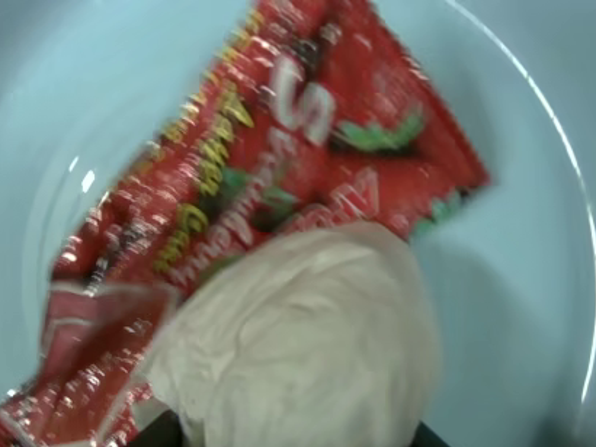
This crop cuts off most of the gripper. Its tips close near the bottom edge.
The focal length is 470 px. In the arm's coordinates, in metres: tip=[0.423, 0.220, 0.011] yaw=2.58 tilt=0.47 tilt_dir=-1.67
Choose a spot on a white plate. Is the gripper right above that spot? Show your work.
White plate: at (577, 267)
Spot straight below the gripper: (286, 432)
Gap right in the picture ~ 0.055 m
Gap up in the picture ~ 0.033 m
Picture right, in the arm's axes = (cos(yaw), sin(yaw)) = (cos(2.58), sin(2.58)) = (-0.846, 0.533)
Picture up, in the arm's axes = (-sin(yaw), cos(yaw)) = (-0.533, -0.846)
Move = gap right * picture right + gap up * picture up = 0.055 * (-0.846, 0.533) + 0.033 * (-0.533, -0.846) = (-0.064, 0.001) m
New position = tip + move = (0.423, 0.220) + (-0.064, 0.001) = (0.359, 0.221) m
Distance to move = sqrt((-0.064)**2 + 0.001**2) = 0.064 m
Lined up (within 0.02 m)? 0.064 >= 0.02, so no
